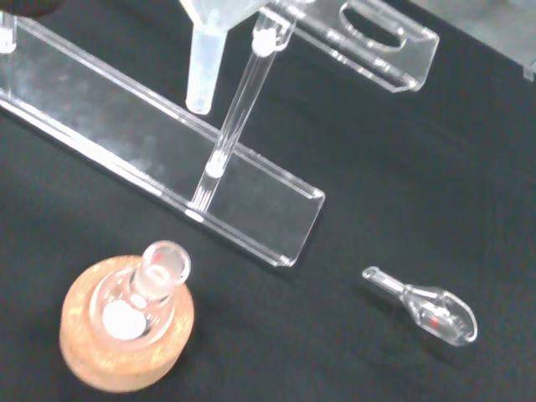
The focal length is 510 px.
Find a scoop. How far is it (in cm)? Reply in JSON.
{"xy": [427, 306], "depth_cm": 44.0}
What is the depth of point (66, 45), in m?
0.486
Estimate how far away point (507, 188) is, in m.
0.624
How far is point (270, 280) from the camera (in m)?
0.409
